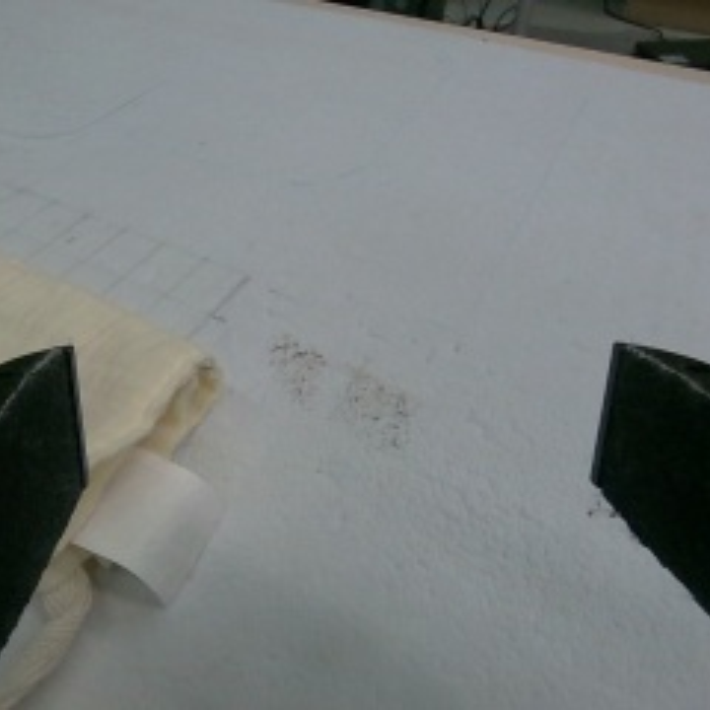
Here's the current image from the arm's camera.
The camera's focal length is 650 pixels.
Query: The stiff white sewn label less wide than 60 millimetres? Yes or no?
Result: yes
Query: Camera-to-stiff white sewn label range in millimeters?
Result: 157
